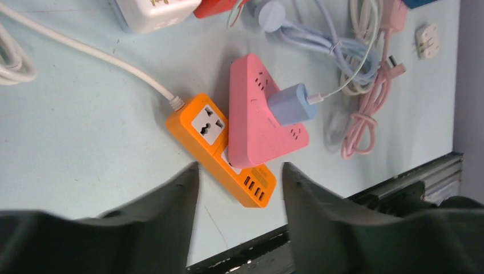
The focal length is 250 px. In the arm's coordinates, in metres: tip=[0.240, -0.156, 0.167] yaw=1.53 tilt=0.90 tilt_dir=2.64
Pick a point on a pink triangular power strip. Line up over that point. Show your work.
Pink triangular power strip: at (259, 120)
Going straight down, the gripper lands at: (181, 144)
Offset right in the picture ≈ 0.083 m
Offset up in the picture ≈ 0.025 m
Picture right, in the arm's axes = (cos(yaw), sin(yaw)) = (cos(1.53), sin(1.53)) = (0.041, 0.999)
Picture up, in the arm's axes = (-sin(yaw), cos(yaw)) = (-0.999, 0.041)
Move = offset right · picture right + offset up · picture up = 0.083 · (0.041, 0.999) + 0.025 · (-0.999, 0.041) = (-0.022, 0.084) m
Target = tip + move = (0.240, -0.156) + (-0.022, 0.084) = (0.218, -0.072) m
Distance to move = √((-0.022)² + 0.084²) = 0.087 m
Lined up before moving (within 0.02 m)? 0.087 ≥ 0.02, so no
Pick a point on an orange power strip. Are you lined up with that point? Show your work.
Orange power strip: at (206, 127)
Going straight down, the gripper lands at: (181, 144)
Offset right in the picture ≈ 0.026 m
Offset up in the picture ≈ 0.019 m
Picture right, in the arm's axes = (cos(yaw), sin(yaw)) = (cos(1.53), sin(1.53)) = (0.041, 0.999)
Picture up, in the arm's axes = (-sin(yaw), cos(yaw)) = (-0.999, 0.041)
Move = offset right · picture right + offset up · picture up = 0.026 · (0.041, 0.999) + 0.019 · (-0.999, 0.041) = (-0.018, 0.027) m
Target = tip + move = (0.240, -0.156) + (-0.018, 0.027) = (0.222, -0.129) m
Distance to move = √((-0.018)² + 0.027²) = 0.032 m
Lined up (within 0.02 m)? 0.032 ≥ 0.02, so no
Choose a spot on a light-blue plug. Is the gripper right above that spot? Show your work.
Light-blue plug: at (291, 104)
Going straight down, the gripper lands at: (181, 144)
Offset right in the picture ≈ 0.112 m
Offset up in the picture ≈ 0.044 m
Picture right, in the arm's axes = (cos(yaw), sin(yaw)) = (cos(1.53), sin(1.53)) = (0.041, 0.999)
Picture up, in the arm's axes = (-sin(yaw), cos(yaw)) = (-0.999, 0.041)
Move = offset right · picture right + offset up · picture up = 0.112 · (0.041, 0.999) + 0.044 · (-0.999, 0.041) = (-0.039, 0.114) m
Target = tip + move = (0.240, -0.156) + (-0.039, 0.114) = (0.201, -0.042) m
Distance to move = √((-0.039)² + 0.114²) = 0.120 m
Lined up (within 0.02 m)? 0.120 ≥ 0.02, so no
